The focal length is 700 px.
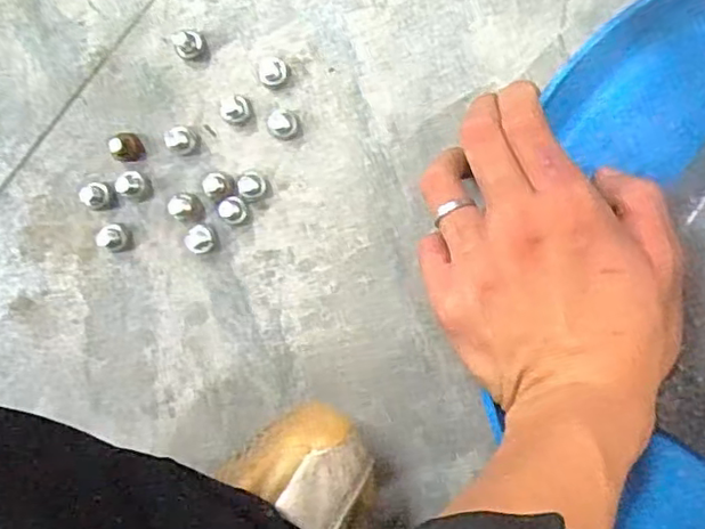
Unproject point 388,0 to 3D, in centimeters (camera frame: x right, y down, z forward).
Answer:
(1.7, -12.4, 33.0)

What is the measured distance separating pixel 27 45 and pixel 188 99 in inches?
3.54

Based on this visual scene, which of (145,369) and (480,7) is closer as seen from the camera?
(480,7)

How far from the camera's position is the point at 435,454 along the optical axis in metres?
0.340

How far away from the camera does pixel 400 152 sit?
33.3cm

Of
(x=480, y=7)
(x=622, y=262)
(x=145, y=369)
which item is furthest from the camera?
(x=145, y=369)

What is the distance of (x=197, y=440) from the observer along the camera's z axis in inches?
13.96

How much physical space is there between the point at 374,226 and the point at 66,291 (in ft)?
0.536

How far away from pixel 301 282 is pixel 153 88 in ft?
0.398

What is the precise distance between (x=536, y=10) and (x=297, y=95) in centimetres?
11.8

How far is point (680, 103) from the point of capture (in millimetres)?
306

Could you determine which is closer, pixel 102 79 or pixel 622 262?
pixel 622 262

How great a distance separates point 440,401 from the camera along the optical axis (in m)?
0.338

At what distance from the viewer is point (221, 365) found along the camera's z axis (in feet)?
1.156

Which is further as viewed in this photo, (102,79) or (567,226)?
(102,79)

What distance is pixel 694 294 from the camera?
0.952ft

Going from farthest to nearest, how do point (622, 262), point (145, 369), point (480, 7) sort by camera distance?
point (145, 369) > point (480, 7) > point (622, 262)

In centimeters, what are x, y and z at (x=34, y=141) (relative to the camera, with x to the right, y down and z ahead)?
(-16.4, -6.3, 36.1)

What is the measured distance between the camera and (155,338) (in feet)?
1.171

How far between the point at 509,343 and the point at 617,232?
2.39 inches

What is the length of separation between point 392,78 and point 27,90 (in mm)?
187

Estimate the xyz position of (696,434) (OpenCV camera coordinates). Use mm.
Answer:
(148, 73, 301)

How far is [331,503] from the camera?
0.265 metres
